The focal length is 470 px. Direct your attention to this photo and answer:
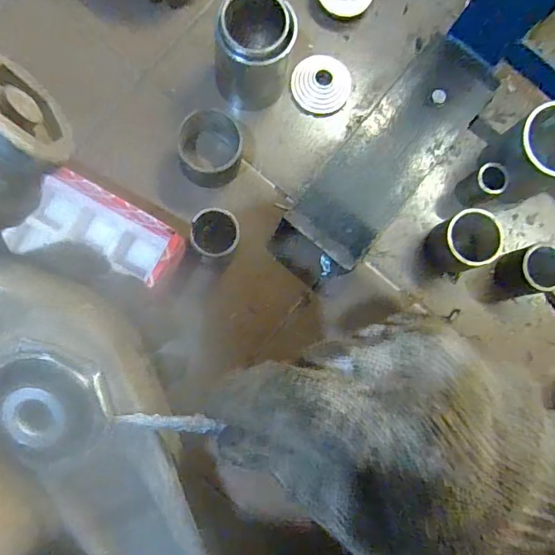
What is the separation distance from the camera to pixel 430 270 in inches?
24.96

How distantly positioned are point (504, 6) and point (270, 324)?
17.67 inches

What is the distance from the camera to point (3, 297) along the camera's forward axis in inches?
6.05

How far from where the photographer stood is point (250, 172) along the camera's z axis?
596 mm

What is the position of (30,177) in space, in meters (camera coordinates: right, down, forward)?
(-0.083, -0.033, 0.154)

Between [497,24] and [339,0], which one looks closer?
[497,24]

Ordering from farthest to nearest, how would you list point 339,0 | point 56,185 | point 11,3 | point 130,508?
point 339,0 > point 11,3 > point 56,185 > point 130,508

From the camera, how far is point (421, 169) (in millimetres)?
595

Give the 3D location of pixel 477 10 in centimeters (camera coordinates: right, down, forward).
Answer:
(22.9, -30.9, 58.8)

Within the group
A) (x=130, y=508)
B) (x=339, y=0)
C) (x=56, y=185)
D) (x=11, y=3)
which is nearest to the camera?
(x=130, y=508)

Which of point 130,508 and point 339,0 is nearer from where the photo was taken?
point 130,508

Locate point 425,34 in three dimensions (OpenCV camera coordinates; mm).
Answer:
(198, -327, 677)

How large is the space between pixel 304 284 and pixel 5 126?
0.473 meters

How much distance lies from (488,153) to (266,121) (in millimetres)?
300

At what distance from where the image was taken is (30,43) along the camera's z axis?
58.3cm

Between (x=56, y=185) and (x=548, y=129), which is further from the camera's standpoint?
(x=548, y=129)

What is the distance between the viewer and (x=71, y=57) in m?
0.601

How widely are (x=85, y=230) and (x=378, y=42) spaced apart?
46.1 cm

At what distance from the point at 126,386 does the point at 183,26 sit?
0.595 metres

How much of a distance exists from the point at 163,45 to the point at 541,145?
0.496m

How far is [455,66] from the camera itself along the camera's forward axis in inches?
23.72

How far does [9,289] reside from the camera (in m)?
0.154

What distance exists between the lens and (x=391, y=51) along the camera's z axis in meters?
0.670
